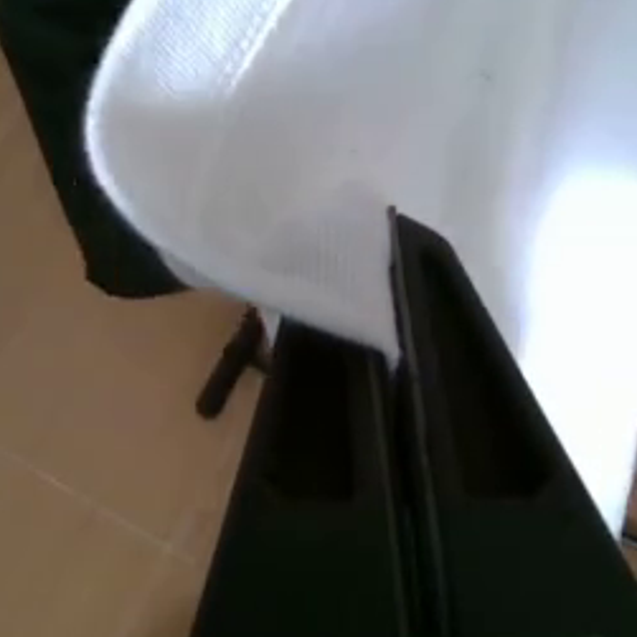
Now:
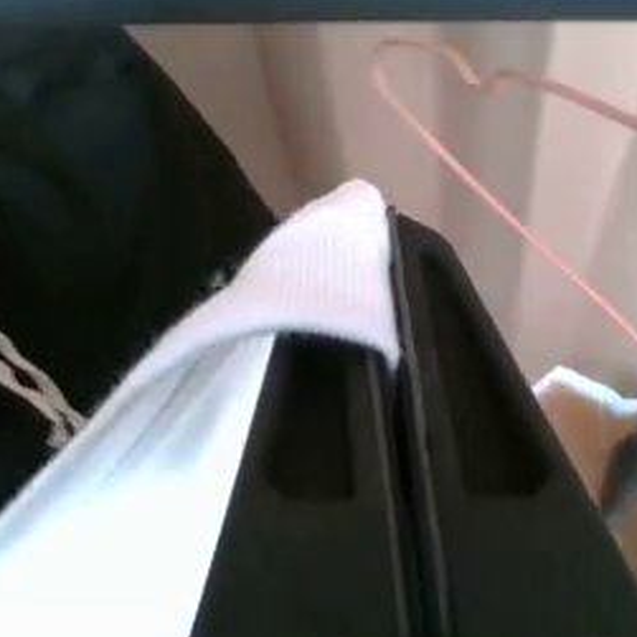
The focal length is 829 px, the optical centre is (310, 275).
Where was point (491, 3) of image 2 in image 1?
out of view
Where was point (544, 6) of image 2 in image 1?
out of view
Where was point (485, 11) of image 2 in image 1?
out of view
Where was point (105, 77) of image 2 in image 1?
out of view
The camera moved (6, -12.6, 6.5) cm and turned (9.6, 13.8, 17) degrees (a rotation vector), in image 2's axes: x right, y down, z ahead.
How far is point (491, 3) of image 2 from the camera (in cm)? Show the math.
Same point in image 1: out of view, so can't triangulate
Depth ≈ 24.3 cm
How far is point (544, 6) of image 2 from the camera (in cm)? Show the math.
Same point in image 1: out of view, so can't triangulate
Depth ≈ 24.2 cm
